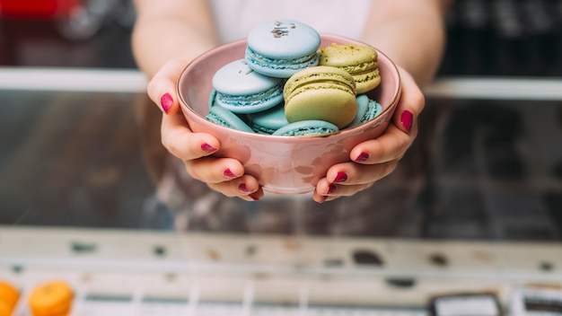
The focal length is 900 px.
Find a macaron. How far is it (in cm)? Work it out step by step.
Location: (282, 48)
Edges: (246, 52), (320, 43)
Size in pixels = √((320 - 246)² + (52 - 43)²) = 75 px
Real size ≈ 4.8 cm
Distance = focal length × real size / size in pixels = 900 × 4.8 / 75 = 57.6 cm
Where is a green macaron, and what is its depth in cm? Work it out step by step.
Location: (320, 96)
Edges: (283, 93), (355, 98)
Size in pixels = √((355 - 283)² + (98 - 93)²) = 72 px
Real size ≈ 4.5 cm
Distance = focal length × real size / size in pixels = 900 × 4.5 / 72 = 56.2 cm
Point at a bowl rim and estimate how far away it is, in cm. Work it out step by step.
Location: (267, 136)
Edges: (177, 91), (401, 89)
Size in pixels = √((401 - 177)² + (91 - 89)²) = 224 px
Real size ≈ 14.0 cm
Distance = focal length × real size / size in pixels = 900 × 14.0 / 224 = 56.2 cm
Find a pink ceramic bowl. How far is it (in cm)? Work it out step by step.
Location: (282, 150)
Edges: (183, 112), (377, 136)
Size in pixels = √((377 - 183)² + (136 - 112)²) = 195 px
Real size ≈ 12.0 cm
Distance = focal length × real size / size in pixels = 900 × 12.0 / 195 = 55.4 cm
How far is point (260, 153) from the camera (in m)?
0.540
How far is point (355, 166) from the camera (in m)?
0.563
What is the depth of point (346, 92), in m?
0.551
